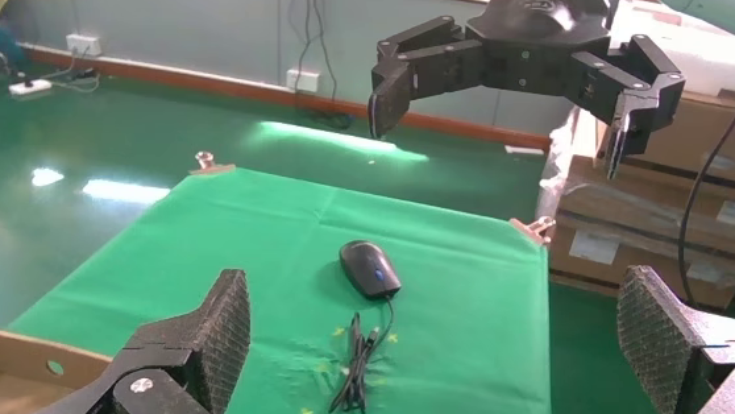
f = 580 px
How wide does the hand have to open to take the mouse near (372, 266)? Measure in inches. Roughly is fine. Around 2 inches across.
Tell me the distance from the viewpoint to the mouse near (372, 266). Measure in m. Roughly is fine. I'd estimate 0.73 meters.
